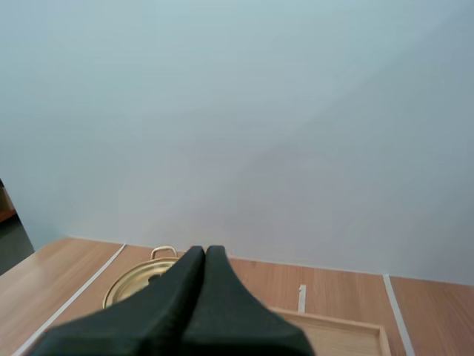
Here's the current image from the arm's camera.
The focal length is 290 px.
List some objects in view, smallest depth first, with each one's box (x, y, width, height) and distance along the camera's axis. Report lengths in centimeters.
wooden tray: [270, 308, 121, 48], 41.5 cm
gold metal tray: [102, 246, 76, 63], 47.2 cm

